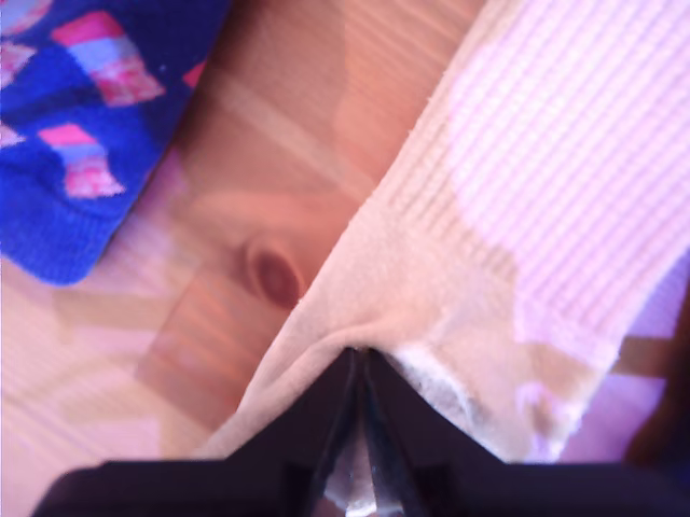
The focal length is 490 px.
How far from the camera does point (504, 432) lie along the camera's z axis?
0.418ft

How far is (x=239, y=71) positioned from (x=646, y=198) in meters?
0.103

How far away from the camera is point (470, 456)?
0.259ft

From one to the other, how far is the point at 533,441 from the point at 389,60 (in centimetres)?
10.3

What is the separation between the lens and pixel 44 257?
13.1 cm

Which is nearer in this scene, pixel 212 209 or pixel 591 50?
pixel 591 50

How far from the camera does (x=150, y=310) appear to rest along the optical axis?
146 mm

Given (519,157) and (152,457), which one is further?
(152,457)

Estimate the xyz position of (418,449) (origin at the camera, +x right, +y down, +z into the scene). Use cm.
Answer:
(1.1, 3.1, 8.1)

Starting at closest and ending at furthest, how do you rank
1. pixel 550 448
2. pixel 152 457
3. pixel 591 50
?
pixel 591 50, pixel 550 448, pixel 152 457

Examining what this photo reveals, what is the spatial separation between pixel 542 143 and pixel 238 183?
7.7 cm

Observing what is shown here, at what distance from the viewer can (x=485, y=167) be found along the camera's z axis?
11.7 cm

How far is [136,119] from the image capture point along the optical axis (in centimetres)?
11.7

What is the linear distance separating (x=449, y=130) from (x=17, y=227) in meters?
0.114

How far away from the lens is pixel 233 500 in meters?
0.052

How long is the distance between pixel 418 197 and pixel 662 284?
0.063m

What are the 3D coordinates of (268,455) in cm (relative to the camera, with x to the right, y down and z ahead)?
(-1.4, 3.2, 8.0)

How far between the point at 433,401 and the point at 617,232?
61mm

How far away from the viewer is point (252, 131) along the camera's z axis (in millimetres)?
127

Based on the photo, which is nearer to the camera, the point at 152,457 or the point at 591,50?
the point at 591,50

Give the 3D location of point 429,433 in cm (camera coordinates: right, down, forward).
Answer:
(1.4, 3.0, 8.6)

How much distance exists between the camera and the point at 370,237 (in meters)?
0.125

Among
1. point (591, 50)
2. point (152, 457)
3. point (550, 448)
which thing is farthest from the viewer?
point (152, 457)
